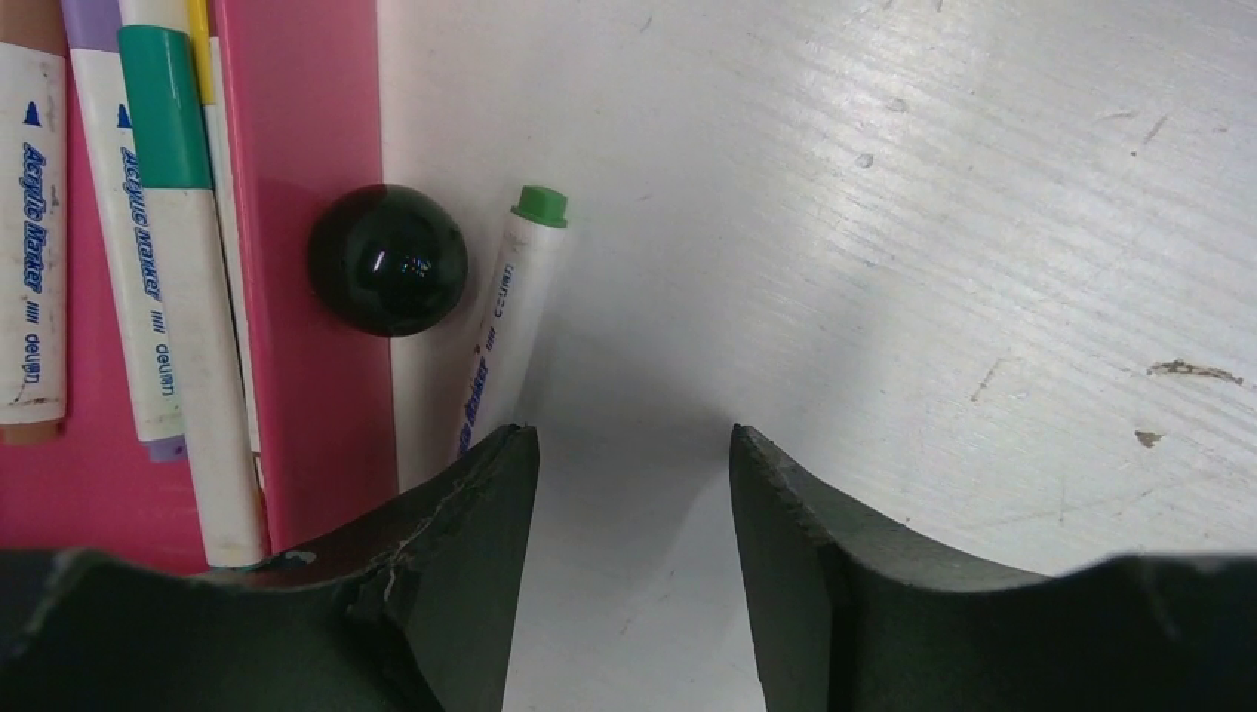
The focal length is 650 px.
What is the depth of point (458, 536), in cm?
8.9
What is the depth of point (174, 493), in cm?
16.5
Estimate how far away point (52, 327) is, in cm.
15.2
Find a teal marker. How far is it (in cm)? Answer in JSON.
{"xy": [154, 48], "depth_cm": 12.5}
